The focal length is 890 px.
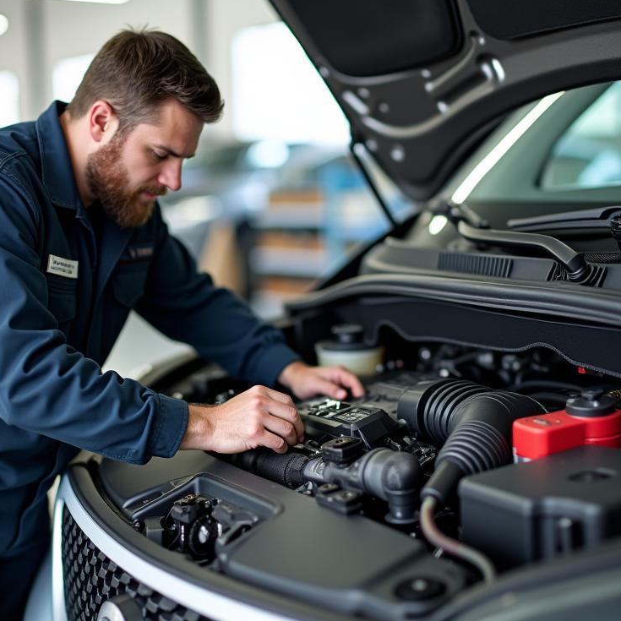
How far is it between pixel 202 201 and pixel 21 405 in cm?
557

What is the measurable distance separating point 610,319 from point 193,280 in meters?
1.05

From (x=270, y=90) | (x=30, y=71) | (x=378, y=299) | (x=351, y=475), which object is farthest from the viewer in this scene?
(x=30, y=71)

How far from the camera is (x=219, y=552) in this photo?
1.10 metres

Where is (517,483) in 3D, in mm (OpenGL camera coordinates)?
(240, -200, -1035)

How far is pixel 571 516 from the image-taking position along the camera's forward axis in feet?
3.15

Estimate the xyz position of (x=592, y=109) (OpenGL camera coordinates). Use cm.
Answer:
(70, 50, -222)

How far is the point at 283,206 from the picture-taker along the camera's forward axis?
21.2ft

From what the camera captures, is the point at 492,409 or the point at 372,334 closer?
the point at 492,409

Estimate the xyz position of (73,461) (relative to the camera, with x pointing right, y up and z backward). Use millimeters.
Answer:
(-412, -264, -1558)

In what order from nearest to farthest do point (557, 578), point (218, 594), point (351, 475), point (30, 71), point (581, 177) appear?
point (557, 578)
point (218, 594)
point (351, 475)
point (581, 177)
point (30, 71)

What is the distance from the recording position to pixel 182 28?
36.1 feet

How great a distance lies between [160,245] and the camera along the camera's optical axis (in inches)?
76.9

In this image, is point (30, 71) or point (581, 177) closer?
point (581, 177)

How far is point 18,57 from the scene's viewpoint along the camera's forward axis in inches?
593

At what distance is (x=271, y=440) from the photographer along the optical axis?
1.36 m

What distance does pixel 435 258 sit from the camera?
1688 millimetres

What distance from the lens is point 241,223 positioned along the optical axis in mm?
6810

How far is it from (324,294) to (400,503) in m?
0.80

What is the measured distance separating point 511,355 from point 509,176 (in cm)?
52

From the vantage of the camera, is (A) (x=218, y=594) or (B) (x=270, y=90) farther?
(B) (x=270, y=90)

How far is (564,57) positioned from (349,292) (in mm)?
593

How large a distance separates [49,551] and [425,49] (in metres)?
1.22
